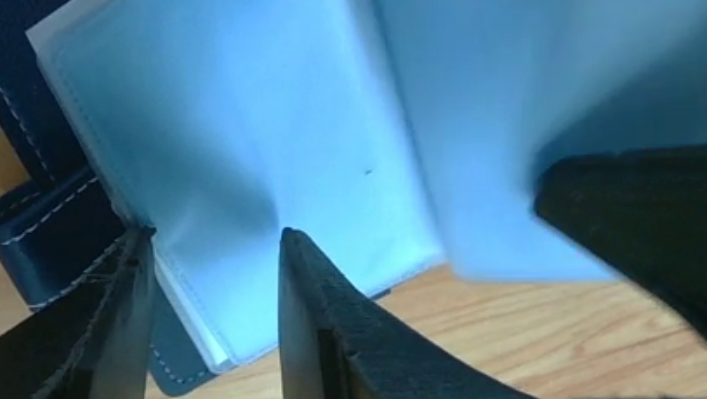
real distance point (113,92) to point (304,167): 4 cm
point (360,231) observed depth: 16 cm
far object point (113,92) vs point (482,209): point (482,209)
